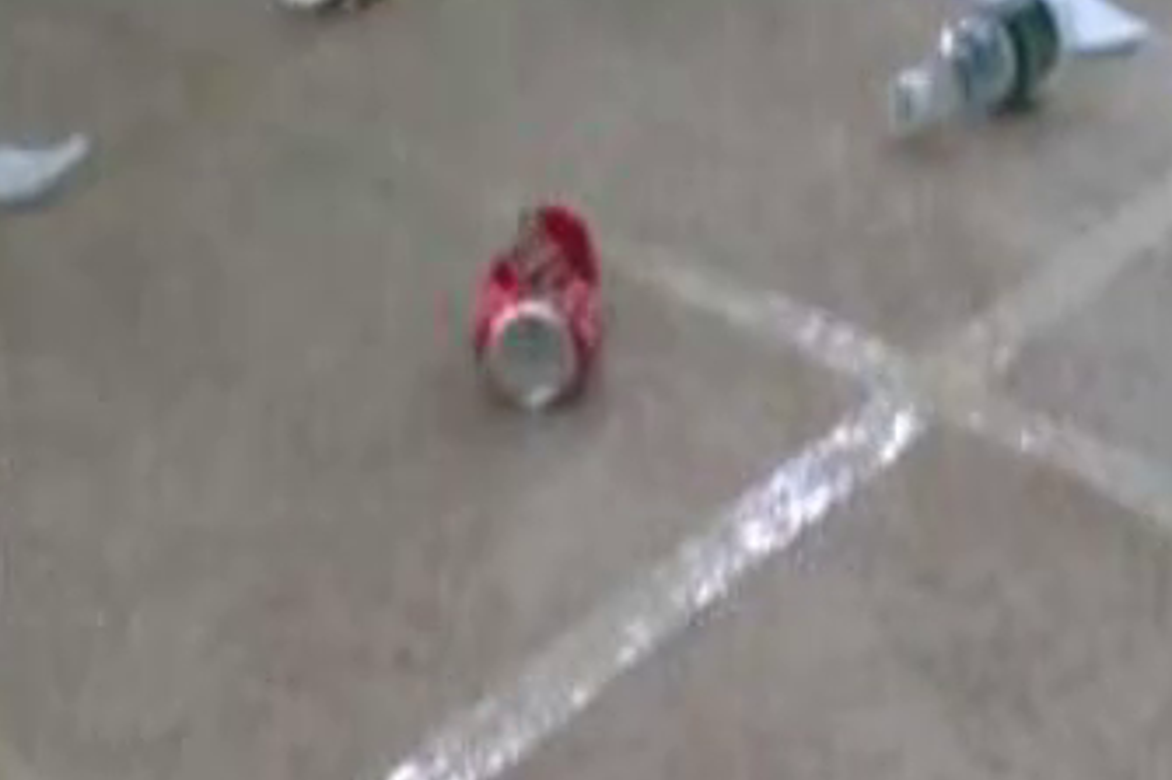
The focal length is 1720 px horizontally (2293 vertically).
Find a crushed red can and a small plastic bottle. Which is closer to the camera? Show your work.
Crushed red can: at (537, 323), depth ≈ 100.8 cm
Small plastic bottle: at (991, 61), depth ≈ 128.8 cm
Comparison: 100.8 < 128.8
Closer to the camera: crushed red can
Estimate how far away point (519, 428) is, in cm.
101.5
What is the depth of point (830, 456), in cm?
97.1
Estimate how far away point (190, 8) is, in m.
1.59
